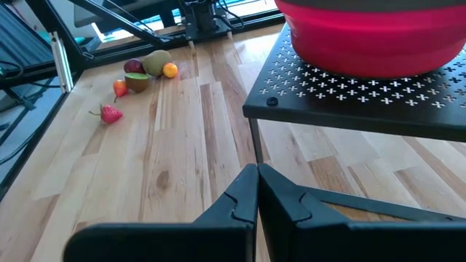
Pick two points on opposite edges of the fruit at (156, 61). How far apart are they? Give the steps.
Real size ≈ 6.7 cm
Edge pixels: (146, 72), (167, 51)
Size in pixels = sqrt((167 - 146)^2 + (72 - 51)^2) = 30 px
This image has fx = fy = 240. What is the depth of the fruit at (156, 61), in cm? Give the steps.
Distance from the camera = focal length * real size / size in pixels = 240 * 6.7 / 30 = 53.6 cm
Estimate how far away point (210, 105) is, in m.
0.436
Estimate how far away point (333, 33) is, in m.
0.160
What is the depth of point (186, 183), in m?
0.318
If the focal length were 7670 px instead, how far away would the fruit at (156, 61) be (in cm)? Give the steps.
Distance from the camera = focal length * real size / size in pixels = 7670 * 6.7 / 30 = 1713.0 cm
